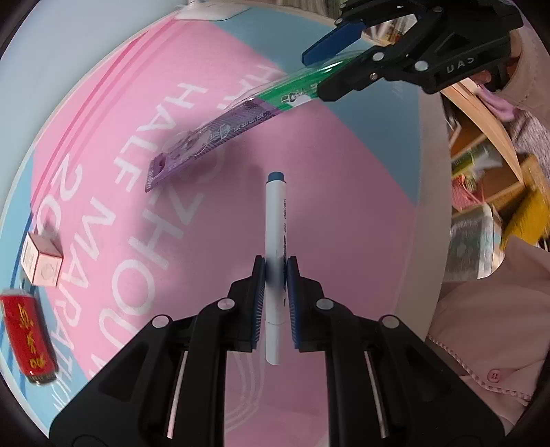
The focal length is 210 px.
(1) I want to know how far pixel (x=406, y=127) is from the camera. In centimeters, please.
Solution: Around 23.5 cm
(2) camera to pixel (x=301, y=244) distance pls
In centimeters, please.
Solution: Around 17.2 cm
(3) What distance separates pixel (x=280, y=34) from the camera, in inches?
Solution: Around 10.7 in
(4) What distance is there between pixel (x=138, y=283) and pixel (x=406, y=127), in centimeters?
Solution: Around 35.9 cm
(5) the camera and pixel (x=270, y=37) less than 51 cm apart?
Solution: Yes
